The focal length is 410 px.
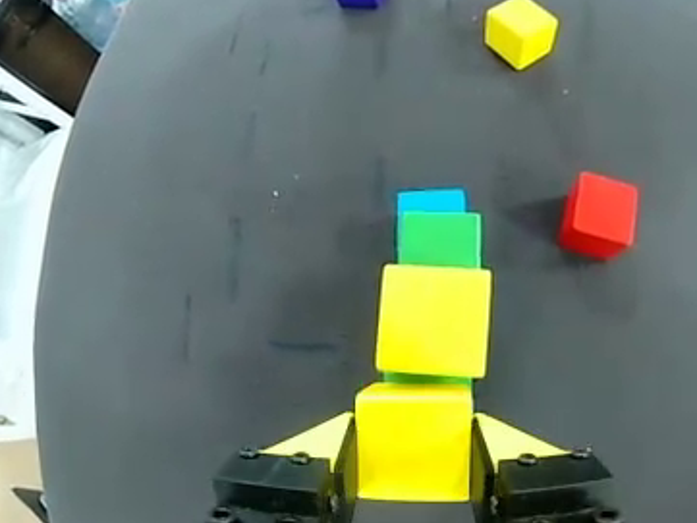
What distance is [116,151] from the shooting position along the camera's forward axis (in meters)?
0.284

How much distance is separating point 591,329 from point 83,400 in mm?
337

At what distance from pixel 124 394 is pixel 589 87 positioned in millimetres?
358

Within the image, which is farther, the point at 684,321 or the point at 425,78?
the point at 425,78

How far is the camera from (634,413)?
158 mm

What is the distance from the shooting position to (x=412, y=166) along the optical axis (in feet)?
0.709

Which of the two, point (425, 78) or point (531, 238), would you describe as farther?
point (425, 78)

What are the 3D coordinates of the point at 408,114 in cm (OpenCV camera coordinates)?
(3.3, -8.5, 22.4)

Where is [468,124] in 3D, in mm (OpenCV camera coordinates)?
(66, -78, 213)

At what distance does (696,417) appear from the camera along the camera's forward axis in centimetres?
14.6

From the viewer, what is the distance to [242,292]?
22.6cm

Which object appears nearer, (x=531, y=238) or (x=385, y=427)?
(x=385, y=427)

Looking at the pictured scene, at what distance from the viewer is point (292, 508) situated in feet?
0.239

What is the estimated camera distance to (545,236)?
0.190 m

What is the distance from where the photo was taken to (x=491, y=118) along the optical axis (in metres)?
0.211

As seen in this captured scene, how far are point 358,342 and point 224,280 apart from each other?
3.43 inches

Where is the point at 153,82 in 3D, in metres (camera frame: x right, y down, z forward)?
(-0.170, -0.148, 0.292)

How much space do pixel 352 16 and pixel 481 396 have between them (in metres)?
0.259

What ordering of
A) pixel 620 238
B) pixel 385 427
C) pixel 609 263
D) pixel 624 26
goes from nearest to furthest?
pixel 385 427 → pixel 620 238 → pixel 609 263 → pixel 624 26

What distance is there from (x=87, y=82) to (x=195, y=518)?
6.050ft

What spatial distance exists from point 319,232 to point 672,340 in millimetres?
202

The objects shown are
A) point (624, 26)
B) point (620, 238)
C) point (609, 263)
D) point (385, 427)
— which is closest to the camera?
point (385, 427)

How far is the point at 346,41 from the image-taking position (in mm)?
248
